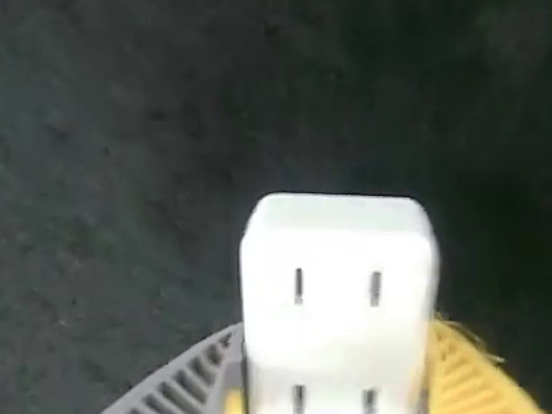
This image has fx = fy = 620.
Operator: Point column 312, row 65 is how far from the camera? Give it in inches.
Robot: 5.3 inches.
Operator: Is point column 144, row 119 less than 10 inches away from where the picture was taken? True or false?
Robot: True.
Operator: what is distance of point column 469, row 210 to the camera
Give it in inches.
Robot: 5.2 inches.
Operator: Depth estimate for point column 328, row 384, please. Give it in inches.
Robot: 4.4 inches.
Operator: Figure out whether point column 188, row 266 or the white outlet socket at column 337, row 276 is nearer the camera.
Robot: The white outlet socket at column 337, row 276.
Operator: How far off is point column 384, row 63 from the white outlet socket at column 337, row 276? Give it in inches.
Robot: 2.0 inches.
Operator: i need the depth for point column 545, row 318
Give it in inches.
Robot: 5.1 inches.
Operator: Tell me the distance from the camera to point column 384, row 63. Give it in inches.
Robot: 5.2 inches.
